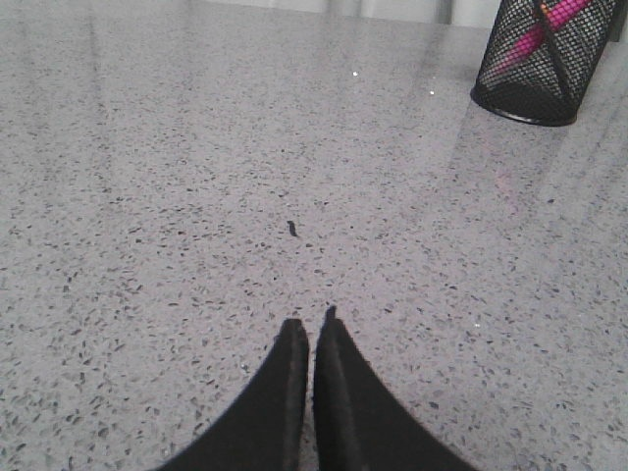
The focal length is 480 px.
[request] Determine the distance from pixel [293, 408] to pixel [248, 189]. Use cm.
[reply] roughly 17.9 centimeters
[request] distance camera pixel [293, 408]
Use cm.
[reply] roughly 7.5 centimeters
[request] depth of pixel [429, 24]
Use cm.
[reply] roughly 58.6 centimeters
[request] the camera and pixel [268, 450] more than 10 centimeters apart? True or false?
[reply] false
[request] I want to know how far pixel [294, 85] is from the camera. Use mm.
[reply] roughly 376 millimeters
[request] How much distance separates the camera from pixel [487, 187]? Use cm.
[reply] roughly 27.6 centimeters
